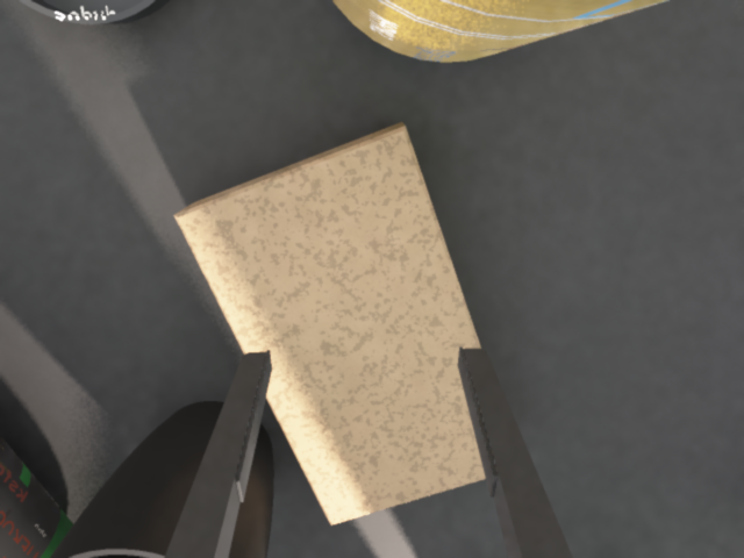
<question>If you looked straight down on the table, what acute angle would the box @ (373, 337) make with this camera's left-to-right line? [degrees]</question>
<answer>69</answer>
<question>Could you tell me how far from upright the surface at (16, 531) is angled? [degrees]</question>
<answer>3</answer>
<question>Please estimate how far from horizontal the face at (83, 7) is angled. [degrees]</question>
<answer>0</answer>
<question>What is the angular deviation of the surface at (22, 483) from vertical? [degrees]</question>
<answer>24</answer>
